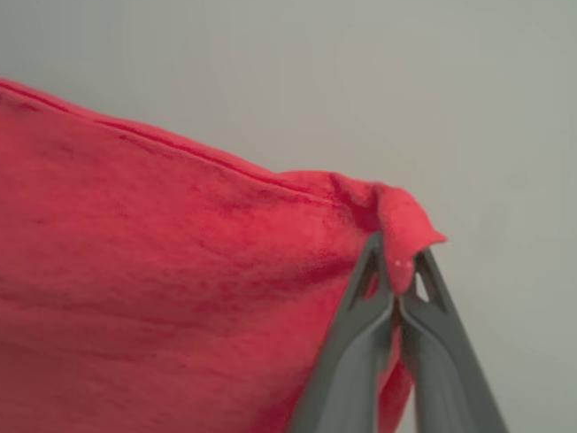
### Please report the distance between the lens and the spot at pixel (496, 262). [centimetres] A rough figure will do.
It's 27 centimetres away.

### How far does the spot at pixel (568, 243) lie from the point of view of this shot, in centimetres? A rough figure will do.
I'd say 25 centimetres.

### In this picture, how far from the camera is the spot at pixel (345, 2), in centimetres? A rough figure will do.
Approximately 26 centimetres.

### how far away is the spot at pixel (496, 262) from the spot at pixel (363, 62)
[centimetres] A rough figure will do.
approx 16 centimetres

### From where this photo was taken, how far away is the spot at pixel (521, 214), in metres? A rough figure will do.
Approximately 0.25 metres.

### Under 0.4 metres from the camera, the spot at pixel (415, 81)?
Yes.

